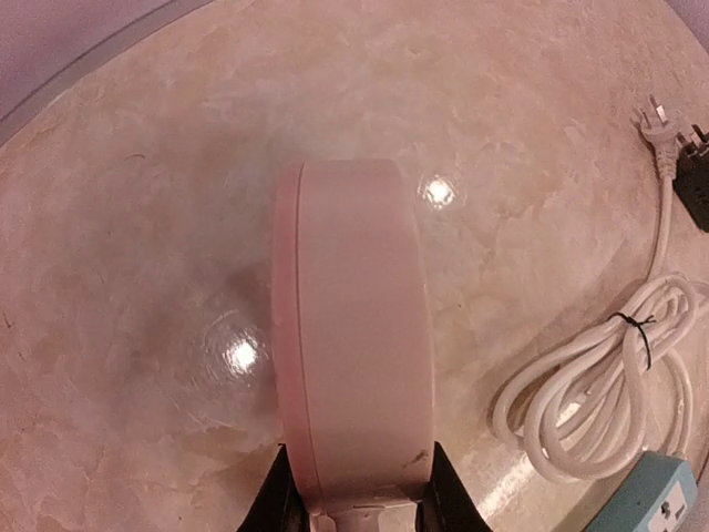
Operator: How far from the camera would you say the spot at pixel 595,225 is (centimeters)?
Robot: Somewhere near 20.4 centimeters.
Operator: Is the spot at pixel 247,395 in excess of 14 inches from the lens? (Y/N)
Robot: N
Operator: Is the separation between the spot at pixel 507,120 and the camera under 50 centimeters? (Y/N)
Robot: Y
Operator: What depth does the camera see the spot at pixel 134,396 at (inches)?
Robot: The spot at pixel 134,396 sits about 5.7 inches away.
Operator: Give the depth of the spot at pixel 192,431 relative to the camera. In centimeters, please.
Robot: Somewhere near 14.7 centimeters.
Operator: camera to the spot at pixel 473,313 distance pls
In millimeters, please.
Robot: It's about 179 millimeters away.
